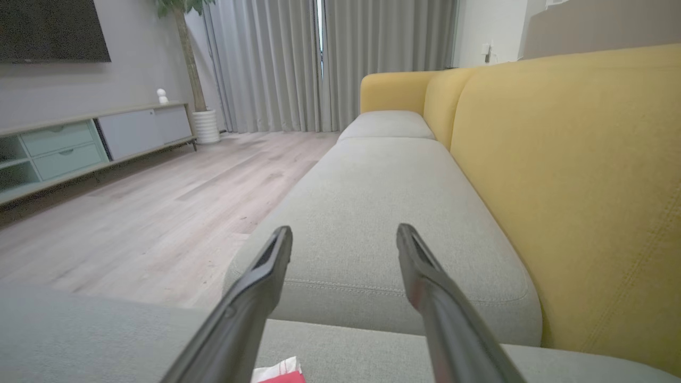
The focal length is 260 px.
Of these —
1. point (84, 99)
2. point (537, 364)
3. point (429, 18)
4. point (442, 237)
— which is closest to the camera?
point (537, 364)

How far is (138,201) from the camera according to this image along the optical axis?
1638 millimetres

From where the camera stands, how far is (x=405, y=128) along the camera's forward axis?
1.54 m

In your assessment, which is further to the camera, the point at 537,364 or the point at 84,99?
the point at 84,99

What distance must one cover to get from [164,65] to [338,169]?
9.672 ft

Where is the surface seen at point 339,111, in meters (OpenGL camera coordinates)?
(-0.023, 1.308, -3.386)

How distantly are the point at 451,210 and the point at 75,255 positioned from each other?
61.16 inches

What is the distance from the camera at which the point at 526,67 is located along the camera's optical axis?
2.183 feet

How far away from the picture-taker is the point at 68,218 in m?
1.47

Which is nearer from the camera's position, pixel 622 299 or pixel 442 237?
pixel 622 299

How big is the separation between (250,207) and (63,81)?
73.31 inches

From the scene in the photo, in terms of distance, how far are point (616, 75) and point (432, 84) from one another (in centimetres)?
182.8

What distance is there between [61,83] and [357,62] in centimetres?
273.2

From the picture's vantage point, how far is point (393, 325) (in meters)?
0.40

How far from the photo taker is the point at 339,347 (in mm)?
296

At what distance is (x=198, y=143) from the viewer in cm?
304.9

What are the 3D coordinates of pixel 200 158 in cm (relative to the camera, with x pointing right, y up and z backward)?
(-133.8, 51.8, -248.4)

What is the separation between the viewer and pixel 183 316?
0.36 metres

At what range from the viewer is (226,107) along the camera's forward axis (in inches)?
141.79

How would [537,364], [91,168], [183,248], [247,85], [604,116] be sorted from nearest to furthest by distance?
[537,364], [604,116], [183,248], [91,168], [247,85]

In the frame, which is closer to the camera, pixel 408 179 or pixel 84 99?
pixel 408 179

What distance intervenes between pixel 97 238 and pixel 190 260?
0.63m

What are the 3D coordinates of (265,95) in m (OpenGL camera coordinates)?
(-1.004, 1.561, -3.462)
